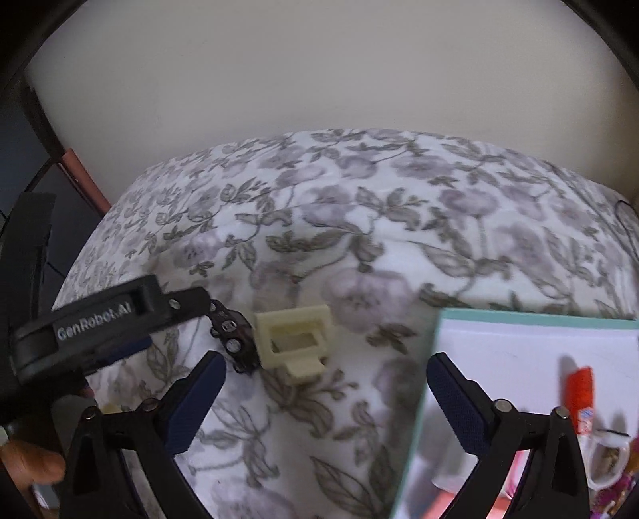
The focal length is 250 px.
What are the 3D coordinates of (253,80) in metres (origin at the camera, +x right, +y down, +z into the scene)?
(-0.130, -0.371, 0.327)

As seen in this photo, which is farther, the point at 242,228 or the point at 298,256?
the point at 242,228

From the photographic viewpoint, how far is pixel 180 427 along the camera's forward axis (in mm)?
62

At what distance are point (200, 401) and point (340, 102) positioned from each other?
0.425 metres

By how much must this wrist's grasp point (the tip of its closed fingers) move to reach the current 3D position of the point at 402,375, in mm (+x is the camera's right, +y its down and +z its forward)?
(52, 28, 23)

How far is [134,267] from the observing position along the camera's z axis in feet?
0.964

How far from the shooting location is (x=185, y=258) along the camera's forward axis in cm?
26.6

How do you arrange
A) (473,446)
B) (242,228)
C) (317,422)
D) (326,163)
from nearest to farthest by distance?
(473,446), (317,422), (242,228), (326,163)

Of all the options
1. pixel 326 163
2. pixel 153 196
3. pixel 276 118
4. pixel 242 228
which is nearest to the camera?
pixel 242 228

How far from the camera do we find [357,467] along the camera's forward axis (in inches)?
4.95

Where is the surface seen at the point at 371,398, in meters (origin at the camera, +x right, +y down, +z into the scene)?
(0.032, 0.078, 0.149)

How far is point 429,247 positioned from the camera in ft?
0.640

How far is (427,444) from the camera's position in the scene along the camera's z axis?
0.121 metres

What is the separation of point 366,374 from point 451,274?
102 millimetres

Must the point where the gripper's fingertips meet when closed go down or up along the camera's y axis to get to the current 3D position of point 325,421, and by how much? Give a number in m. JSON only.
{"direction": "down", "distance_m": 0.058}

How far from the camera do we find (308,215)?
0.796 feet

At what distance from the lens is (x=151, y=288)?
0.251 ft

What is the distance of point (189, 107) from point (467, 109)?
1.884 feet

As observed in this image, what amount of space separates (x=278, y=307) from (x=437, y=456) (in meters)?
0.167

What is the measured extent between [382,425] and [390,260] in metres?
0.128

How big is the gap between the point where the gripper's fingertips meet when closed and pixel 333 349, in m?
0.047

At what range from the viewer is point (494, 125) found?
0.251 metres

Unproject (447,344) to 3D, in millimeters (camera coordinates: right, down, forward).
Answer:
(86, 44, 152)

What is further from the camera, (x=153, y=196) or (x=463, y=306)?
(x=153, y=196)

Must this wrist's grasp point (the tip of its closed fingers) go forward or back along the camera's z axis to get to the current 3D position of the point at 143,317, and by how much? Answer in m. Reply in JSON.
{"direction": "back", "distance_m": 0.054}

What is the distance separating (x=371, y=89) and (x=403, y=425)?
42.1 centimetres

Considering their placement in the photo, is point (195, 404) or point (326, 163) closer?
point (195, 404)
